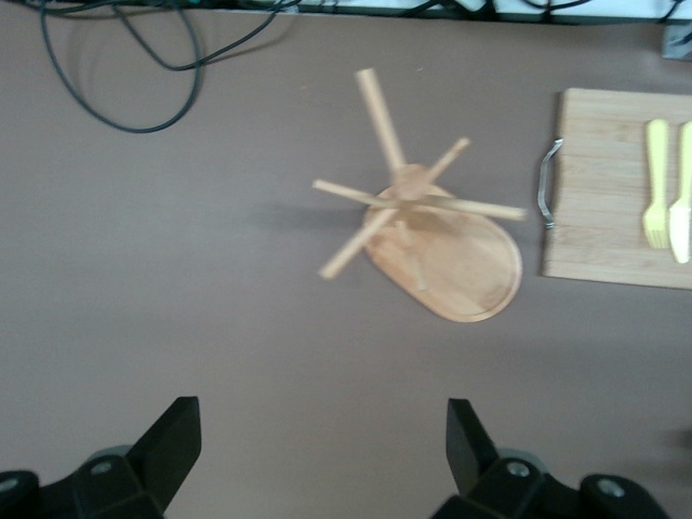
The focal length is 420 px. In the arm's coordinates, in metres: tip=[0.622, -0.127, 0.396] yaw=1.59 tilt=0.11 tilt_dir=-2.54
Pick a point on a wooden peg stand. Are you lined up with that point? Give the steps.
Wooden peg stand: at (443, 249)
Going straight down, the gripper lands at: (361, 312)
Offset right in the picture ≈ 0.109 m
Offset up in the picture ≈ 0.081 m
Picture right, in the arm's axes = (cos(yaw), sin(yaw)) = (cos(1.59), sin(1.59)) = (-0.019, 1.000)
Picture up, in the arm's axes = (-sin(yaw), cos(yaw)) = (-1.000, -0.019)
Move = offset right × picture right + offset up × picture up = 0.109 × (-0.019, 1.000) + 0.081 × (-1.000, -0.019) = (-0.083, 0.107) m
Target = tip + move = (0.622, -0.127) + (-0.083, 0.107) = (0.539, -0.020) m
Length of the move = √((-0.083)² + 0.107²) = 0.135 m
Lined up (within 0.02 m)? 0.135 ≥ 0.02, so no
